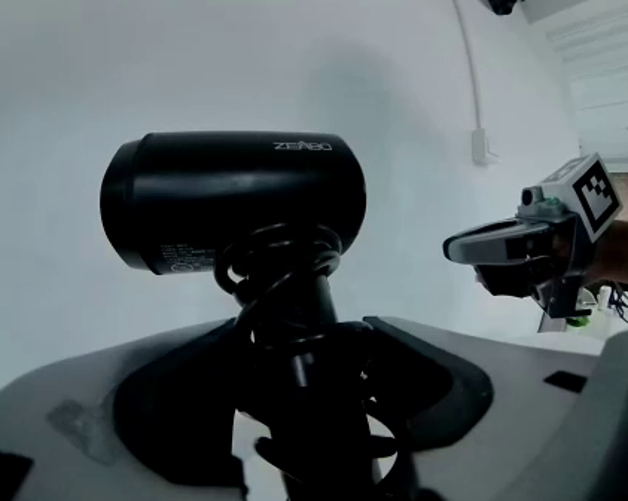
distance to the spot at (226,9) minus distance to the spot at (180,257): 0.121 m
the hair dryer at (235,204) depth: 0.102 m
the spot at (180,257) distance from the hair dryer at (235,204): 0.042 m
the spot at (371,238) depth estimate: 0.425 m
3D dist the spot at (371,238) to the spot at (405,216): 0.095 m
